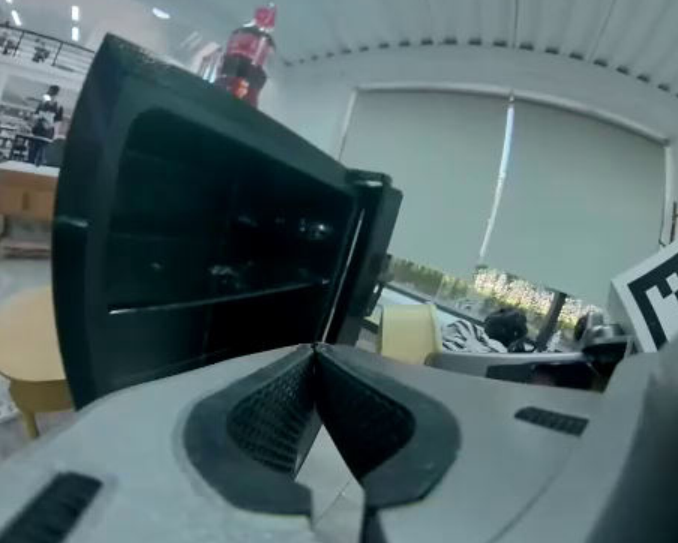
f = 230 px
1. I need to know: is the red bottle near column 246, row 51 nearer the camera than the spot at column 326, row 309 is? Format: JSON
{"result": true}
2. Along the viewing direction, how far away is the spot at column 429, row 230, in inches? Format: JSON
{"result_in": 84.2}
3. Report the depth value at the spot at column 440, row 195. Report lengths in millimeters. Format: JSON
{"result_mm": 2049}
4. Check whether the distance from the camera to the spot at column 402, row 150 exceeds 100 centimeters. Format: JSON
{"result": true}
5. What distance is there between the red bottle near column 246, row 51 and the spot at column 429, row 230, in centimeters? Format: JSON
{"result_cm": 221.8}
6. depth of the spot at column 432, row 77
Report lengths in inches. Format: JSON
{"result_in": 66.9}
